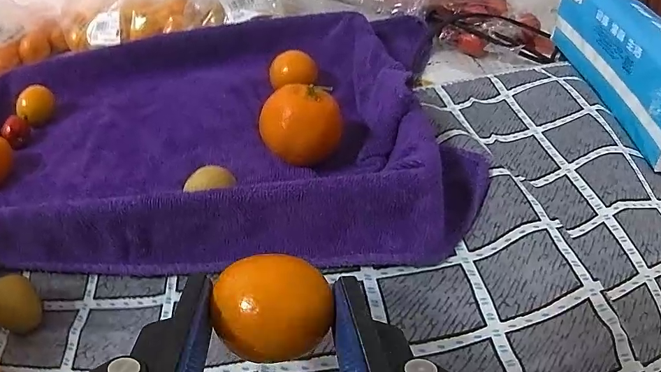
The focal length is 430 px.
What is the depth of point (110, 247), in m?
0.181
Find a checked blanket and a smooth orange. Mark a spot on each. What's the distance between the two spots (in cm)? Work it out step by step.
Checked blanket: pixel (578, 297), depth ≈ 13.0 cm
Smooth orange: pixel (271, 307), depth ≈ 10.1 cm
Difference in the image plane ≈ 11.8 cm
Depth difference = 13.0 - 10.1 = 2.9 cm
Straight-line distance = √(difference in the image plane² + depth difference²) = √(11.8² + 2.9²) = 12.2 cm
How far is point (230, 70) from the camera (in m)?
0.326
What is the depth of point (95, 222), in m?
0.175
